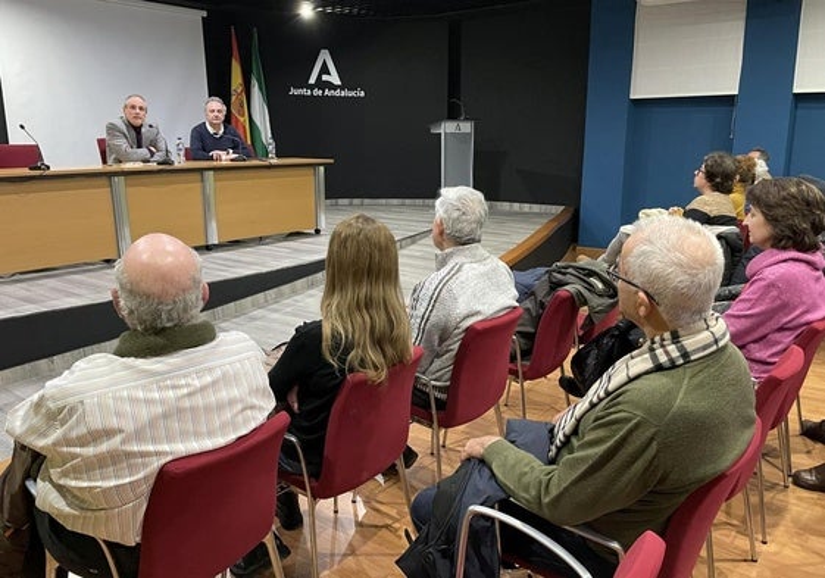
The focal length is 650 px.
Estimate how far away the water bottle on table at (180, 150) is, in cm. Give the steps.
Opposite edges: (180, 136), (181, 164)
Physical span: about 29.4 cm
Span in pixels = sqrt((181 - 180)^2 + (164 - 136)^2) = 28 px
Distance from the camera = focal length * physical span / span in pixels = 650 * 29.4 / 28 = 682.5 cm
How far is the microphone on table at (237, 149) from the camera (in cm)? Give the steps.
Opposite edges: (236, 133), (236, 161)
Physical span: about 27.8 cm
Span in pixels = 161 - 133 = 28 px
Distance from the camera = focal length * physical span / span in pixels = 650 * 27.8 / 28 = 645.4 cm
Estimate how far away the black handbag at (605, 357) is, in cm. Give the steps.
Opposite edges: (562, 389), (635, 325)
Physical span: about 36.0 cm
Span in pixels = sqrt((635 - 562)^2 + (389 - 325)^2) = 97 px
Distance from the camera = focal length * physical span / span in pixels = 650 * 36.0 / 97 = 241.2 cm
